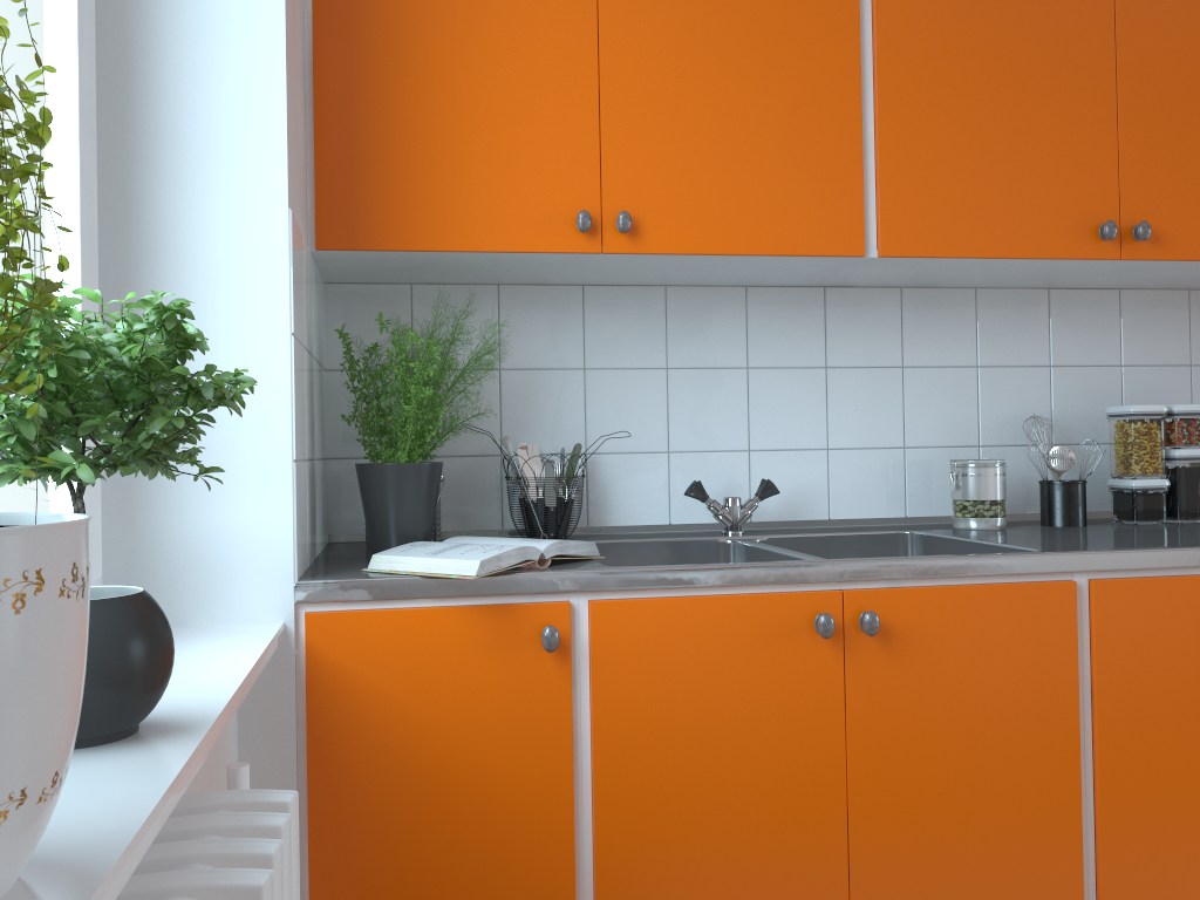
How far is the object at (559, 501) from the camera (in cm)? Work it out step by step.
Edges: (559, 457), (560, 537)
True size ~ 16.6 cm
Apparent size = sqrt((560 - 559)**2 + (537 - 457)**2) = 80 px
Focal length ~ 1040 px
Distance from the camera = focal length * true size / apparent size = 1040 * 16.6 / 80 = 215.8 cm
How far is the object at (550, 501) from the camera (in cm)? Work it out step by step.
Edges: (550, 457), (550, 535)
True size ~ 16.3 cm
Apparent size = 535 - 457 = 78 px
Distance from the camera = focal length * true size / apparent size = 1040 * 16.3 / 78 = 217.3 cm
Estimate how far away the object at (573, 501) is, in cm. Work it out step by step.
Edges: (579, 464), (571, 533)
True size ~ 14.6 cm
Apparent size = sqrt((579 - 571)**2 + (533 - 464)**2) = 69 px
Distance from the camera = focal length * true size / apparent size = 1040 * 14.6 / 69 = 220.1 cm
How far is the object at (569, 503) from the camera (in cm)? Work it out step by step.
Edges: (563, 476), (559, 538)
True size ~ 12.9 cm
Apparent size = sqrt((563 - 559)**2 + (538 - 476)**2) = 62 px
Distance from the camera = focal length * true size / apparent size = 1040 * 12.9 / 62 = 216.4 cm
